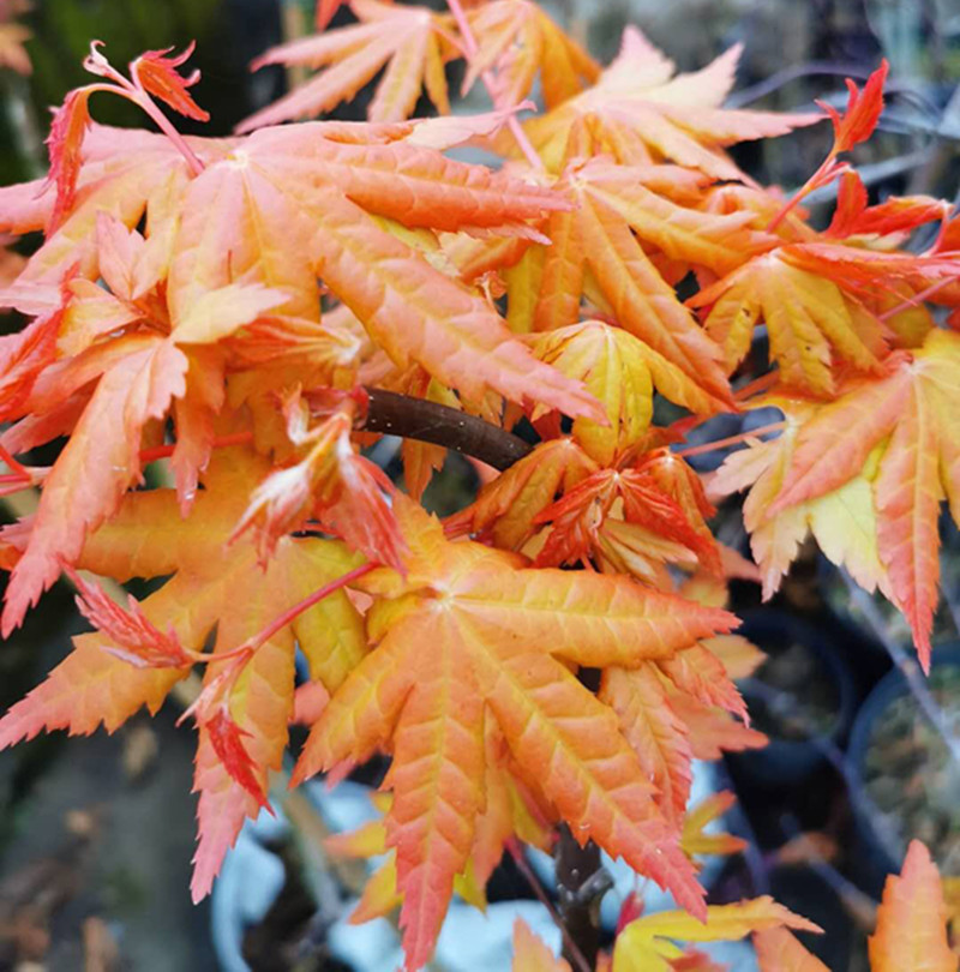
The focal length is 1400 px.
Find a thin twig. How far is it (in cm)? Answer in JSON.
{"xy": [731, 441], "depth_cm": 24.2}
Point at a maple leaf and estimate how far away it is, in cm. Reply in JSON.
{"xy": [510, 678], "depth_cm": 22.0}
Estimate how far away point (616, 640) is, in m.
0.219
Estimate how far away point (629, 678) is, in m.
0.222
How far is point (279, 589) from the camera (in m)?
0.226
